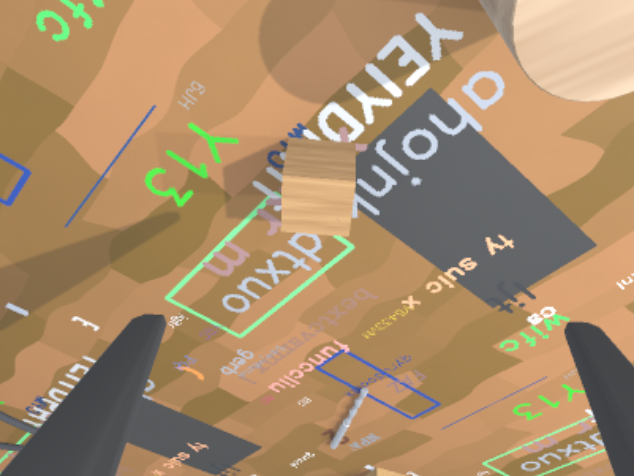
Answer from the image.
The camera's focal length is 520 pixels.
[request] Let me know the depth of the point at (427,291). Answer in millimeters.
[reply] 261
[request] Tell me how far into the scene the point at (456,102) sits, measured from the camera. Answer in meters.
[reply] 0.193
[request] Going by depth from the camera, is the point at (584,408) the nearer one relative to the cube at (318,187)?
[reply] No
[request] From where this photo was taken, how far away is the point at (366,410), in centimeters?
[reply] 33.6
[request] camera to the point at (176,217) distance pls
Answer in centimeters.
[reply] 23.7
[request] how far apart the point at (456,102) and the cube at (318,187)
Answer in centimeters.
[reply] 6.2
